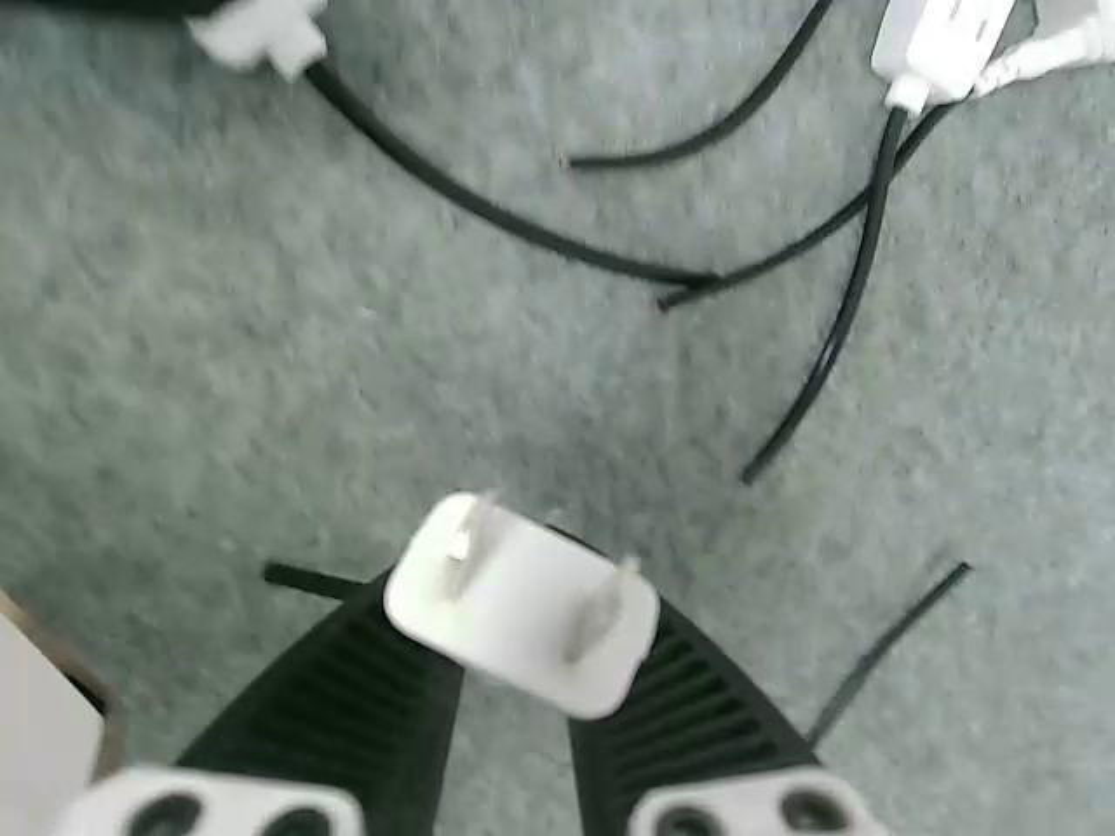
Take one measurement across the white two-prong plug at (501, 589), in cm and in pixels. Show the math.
Actual size ≈ 3.2 cm
Edge pixels: (410, 545), (644, 658)
Apparent size = √((644 - 410)² + (658 - 545)²) = 260 px
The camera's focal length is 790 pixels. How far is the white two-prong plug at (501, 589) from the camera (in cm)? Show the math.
Distance = focal length × actual size / apparent size = 790 × 3.2 / 260 = 9.7 cm
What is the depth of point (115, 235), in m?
0.18
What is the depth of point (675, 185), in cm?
23.5
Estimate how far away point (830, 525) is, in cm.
30.0
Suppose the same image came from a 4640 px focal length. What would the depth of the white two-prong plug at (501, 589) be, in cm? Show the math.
Distance = focal length × actual size / apparent size = 4640 × 3.2 / 260 = 57.1 cm
